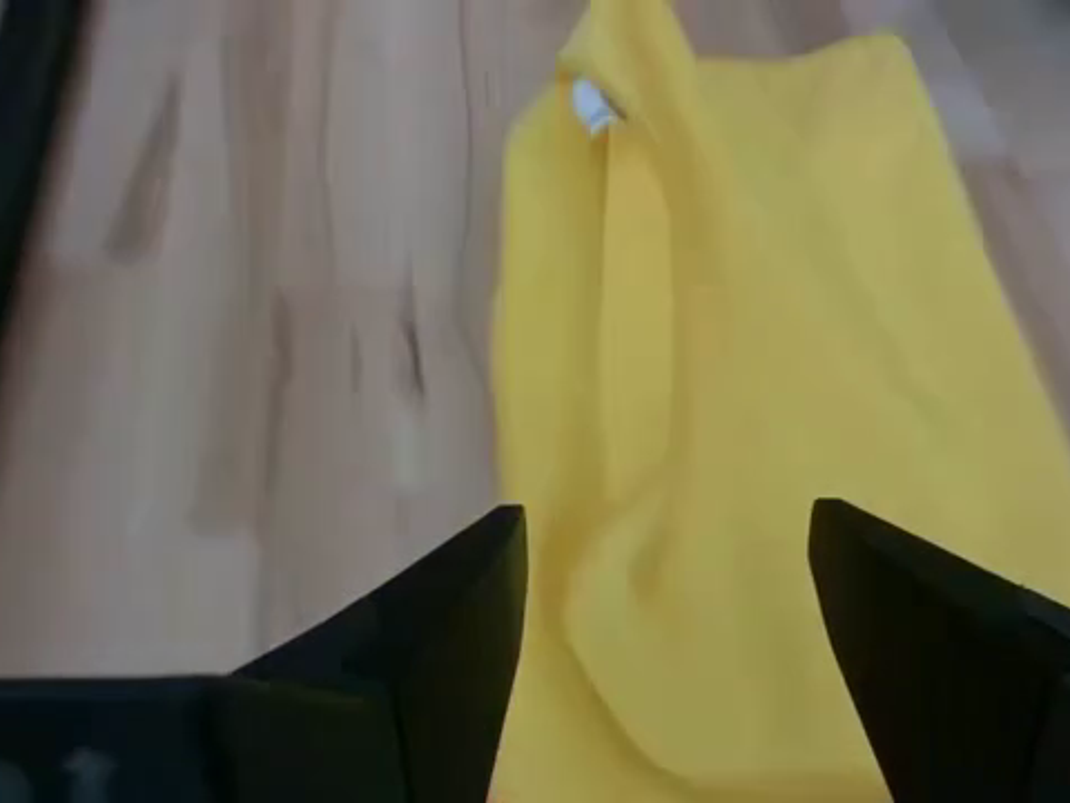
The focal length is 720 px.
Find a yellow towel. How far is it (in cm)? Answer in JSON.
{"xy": [761, 353], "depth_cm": 26.5}
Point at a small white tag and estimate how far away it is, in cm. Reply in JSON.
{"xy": [594, 108], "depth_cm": 29.8}
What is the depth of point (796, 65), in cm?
33.2
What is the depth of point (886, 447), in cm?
24.9
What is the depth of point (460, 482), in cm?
24.1
